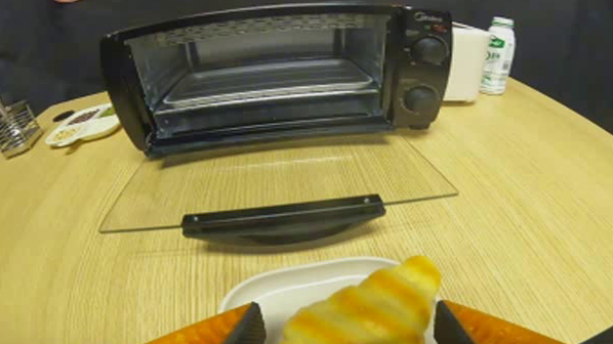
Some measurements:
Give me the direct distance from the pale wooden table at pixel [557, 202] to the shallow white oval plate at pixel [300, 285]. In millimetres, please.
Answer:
274
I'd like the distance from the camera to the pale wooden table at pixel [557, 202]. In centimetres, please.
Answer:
27.4
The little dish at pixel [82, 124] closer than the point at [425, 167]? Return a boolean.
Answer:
False
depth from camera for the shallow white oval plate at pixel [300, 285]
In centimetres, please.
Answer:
21.6
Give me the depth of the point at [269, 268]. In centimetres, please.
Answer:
23.5
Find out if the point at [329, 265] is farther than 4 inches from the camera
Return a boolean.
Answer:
True
